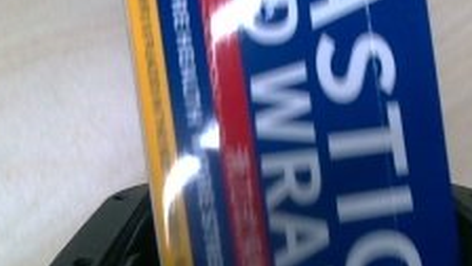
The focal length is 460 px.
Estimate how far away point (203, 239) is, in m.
0.069
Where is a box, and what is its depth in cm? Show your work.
Location: (279, 30)
Opposite edges: (155, 203), (447, 165)
Apparent size = √((447 − 155)² + (203 − 165)²) = 294 px
Real size ≈ 4.7 cm
Distance = focal length × real size / apparent size = 460 × 4.7 / 294 = 7.4 cm
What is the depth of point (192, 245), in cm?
6.9
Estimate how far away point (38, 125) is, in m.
0.119
